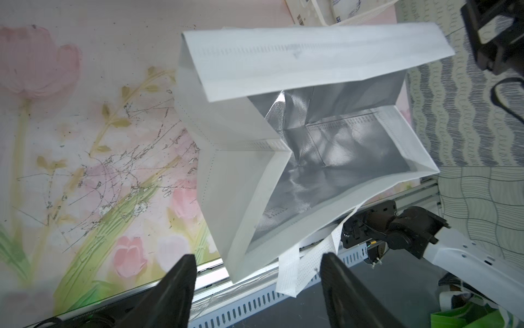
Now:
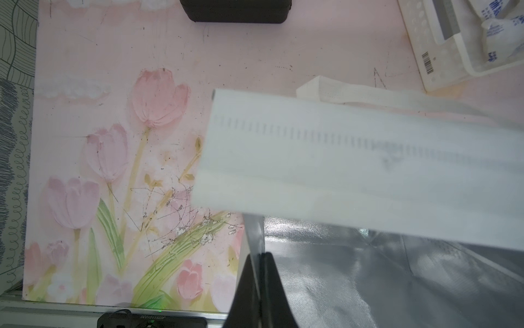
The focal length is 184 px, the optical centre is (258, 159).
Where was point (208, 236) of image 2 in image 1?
[141, 205]
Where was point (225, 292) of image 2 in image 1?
[172, 253]
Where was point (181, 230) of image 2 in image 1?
[106, 209]
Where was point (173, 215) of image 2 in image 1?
[91, 195]
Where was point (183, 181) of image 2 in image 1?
[95, 154]
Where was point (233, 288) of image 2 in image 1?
[180, 246]
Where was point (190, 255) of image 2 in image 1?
[124, 231]
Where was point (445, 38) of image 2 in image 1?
[307, 1]
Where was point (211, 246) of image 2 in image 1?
[147, 215]
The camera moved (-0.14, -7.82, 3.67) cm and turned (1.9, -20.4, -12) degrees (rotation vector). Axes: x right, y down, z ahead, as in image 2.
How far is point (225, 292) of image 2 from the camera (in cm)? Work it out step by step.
In image 1: (172, 253)
Lens distortion: small, but non-square pixels can throw off triangulation
Depth by eye ≈ 34.2 cm
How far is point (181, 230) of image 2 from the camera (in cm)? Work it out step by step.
In image 1: (106, 209)
Lens distortion: small
Without the rotation = (106, 209) rotated by (-1.9, 20.4, 12) degrees = (187, 185)
Disparity in y = 185 - 230 = -45 px
Pixels from centre = 185 - 159 = 26 px
Depth = (focal length × move down - pixels from centre × move ahead) / disparity = (184 × (-7.82) - 26 × 3.67) / (-45) = (-1438.88 - 95.42) / (-45) = -1534.3 / (-45) = 34.1 cm
